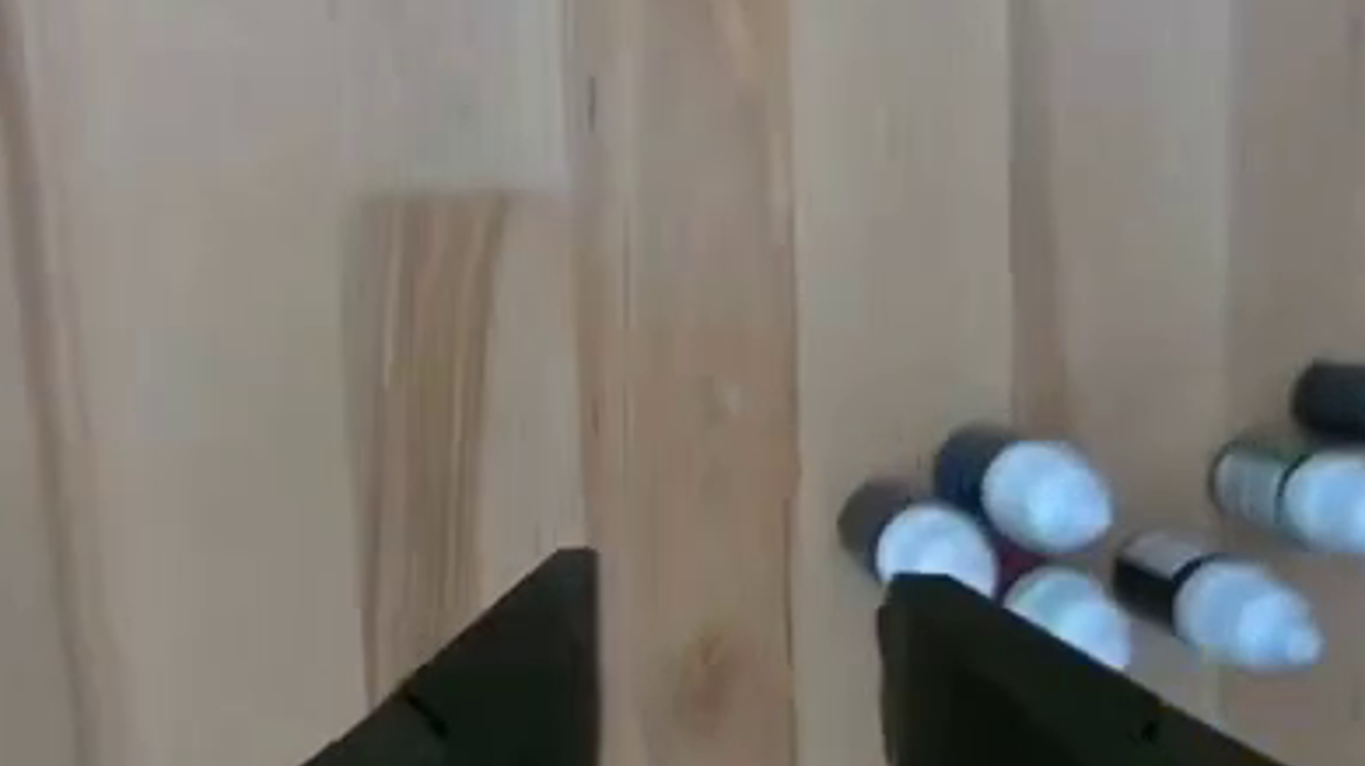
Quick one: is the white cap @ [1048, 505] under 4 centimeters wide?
yes

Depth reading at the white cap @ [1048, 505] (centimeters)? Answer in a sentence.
The depth of the white cap @ [1048, 505] is 18.9 centimeters.

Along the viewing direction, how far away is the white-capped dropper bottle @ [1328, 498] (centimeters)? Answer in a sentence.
The white-capped dropper bottle @ [1328, 498] sits 20.3 centimeters from the camera.

